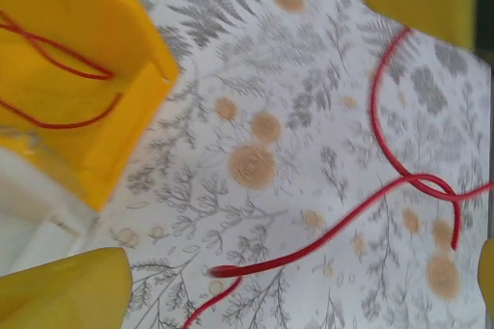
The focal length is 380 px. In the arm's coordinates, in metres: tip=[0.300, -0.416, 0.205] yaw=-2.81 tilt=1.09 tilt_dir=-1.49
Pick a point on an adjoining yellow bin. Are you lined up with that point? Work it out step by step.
Adjoining yellow bin: at (57, 3)
Spot straight below the gripper: (178, 328)
Offset right in the image ≈ -0.117 m
Offset up in the image ≈ 0.181 m
Image right, in the arm's axes = (cos(yaw), sin(yaw)) = (cos(-2.81), sin(-2.81)) = (-0.946, -0.326)
Image up, in the arm's axes = (-sin(yaw), cos(yaw)) = (0.326, -0.946)
Move = offset right * image right + offset up * image up = -0.117 * (-0.946, -0.326) + 0.181 * (0.326, -0.946) = (0.170, -0.133) m
Goal = tip + move = (0.300, -0.416) + (0.170, -0.133) = (0.470, -0.549) m
Length of the move = sqrt(0.170^2 + (-0.133)^2) = 0.216 m
Lined up (within 0.02 m)? 0.216 >= 0.02, so no
